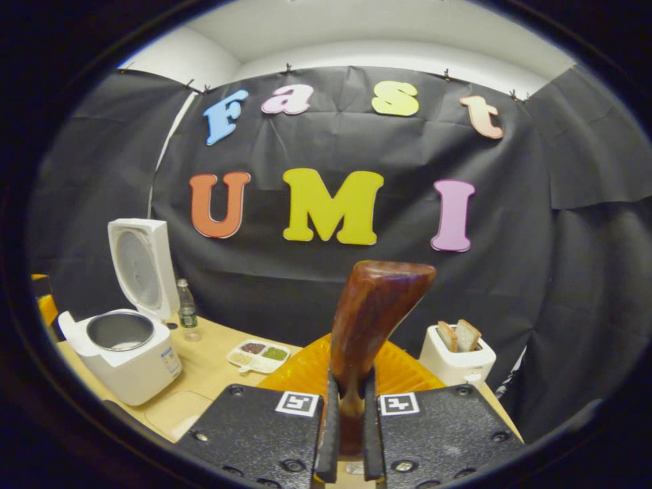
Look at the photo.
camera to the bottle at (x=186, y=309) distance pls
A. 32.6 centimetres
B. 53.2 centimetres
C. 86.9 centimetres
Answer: B.
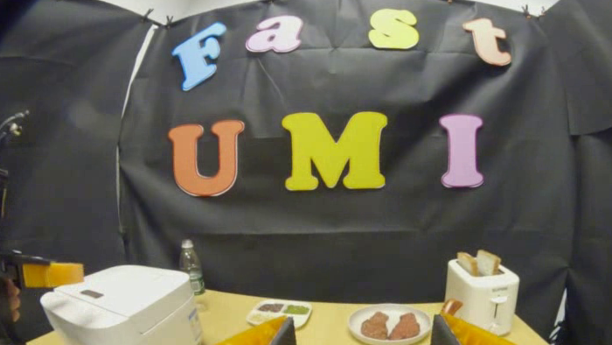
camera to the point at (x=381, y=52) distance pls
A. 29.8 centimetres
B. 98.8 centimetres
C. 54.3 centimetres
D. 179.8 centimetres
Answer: B.
